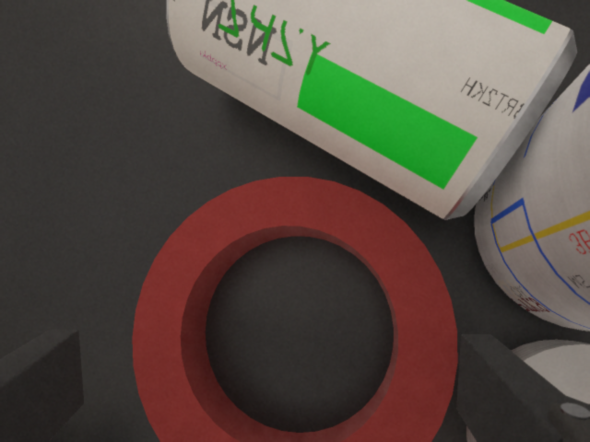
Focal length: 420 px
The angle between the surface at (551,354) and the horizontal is 1 deg.
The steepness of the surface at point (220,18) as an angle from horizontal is 41 deg.
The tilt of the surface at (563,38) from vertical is 60 deg.
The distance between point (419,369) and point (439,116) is 3.1 inches.
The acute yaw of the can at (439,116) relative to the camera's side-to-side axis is 34 deg.
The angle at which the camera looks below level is 75 deg.
